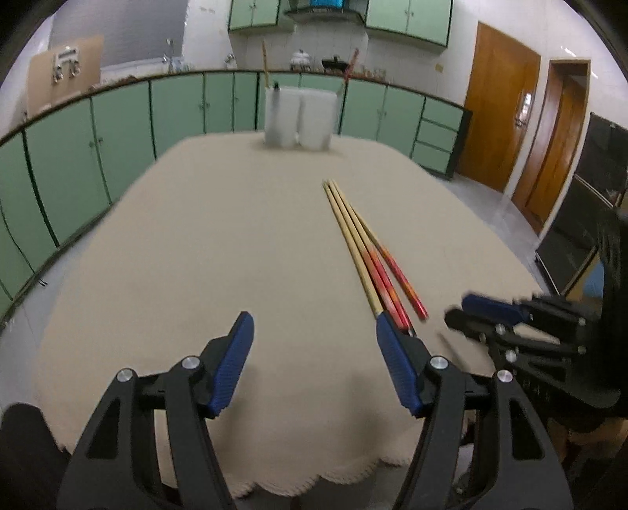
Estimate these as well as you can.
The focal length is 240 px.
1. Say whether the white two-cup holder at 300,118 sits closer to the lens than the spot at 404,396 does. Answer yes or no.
no
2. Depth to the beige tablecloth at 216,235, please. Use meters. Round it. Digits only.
0.22
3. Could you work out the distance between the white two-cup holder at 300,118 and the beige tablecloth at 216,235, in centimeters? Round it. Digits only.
34
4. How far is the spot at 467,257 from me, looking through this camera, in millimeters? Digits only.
249
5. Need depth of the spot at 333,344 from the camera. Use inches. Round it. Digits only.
6
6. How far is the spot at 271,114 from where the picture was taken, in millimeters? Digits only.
415
